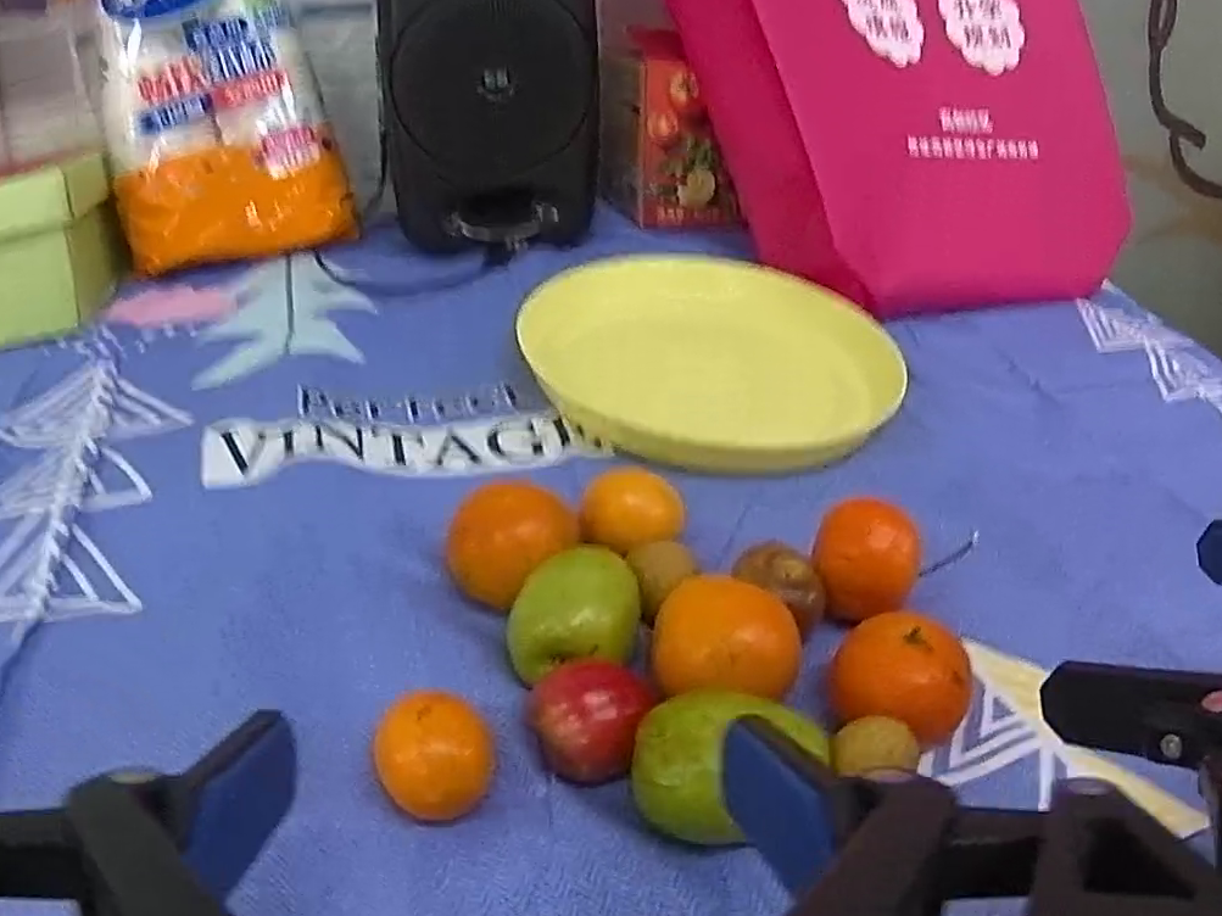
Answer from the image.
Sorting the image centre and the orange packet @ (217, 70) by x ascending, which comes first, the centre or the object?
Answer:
the object
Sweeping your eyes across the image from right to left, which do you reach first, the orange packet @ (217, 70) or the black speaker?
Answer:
the black speaker
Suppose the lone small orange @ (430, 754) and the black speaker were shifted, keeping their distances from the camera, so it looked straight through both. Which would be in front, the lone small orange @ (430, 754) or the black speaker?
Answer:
the lone small orange
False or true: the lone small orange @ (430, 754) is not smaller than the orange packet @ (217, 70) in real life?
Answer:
false
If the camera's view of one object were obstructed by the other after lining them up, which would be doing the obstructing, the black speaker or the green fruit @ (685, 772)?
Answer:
the green fruit
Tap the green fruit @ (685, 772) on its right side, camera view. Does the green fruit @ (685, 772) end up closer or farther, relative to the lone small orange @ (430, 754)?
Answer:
closer
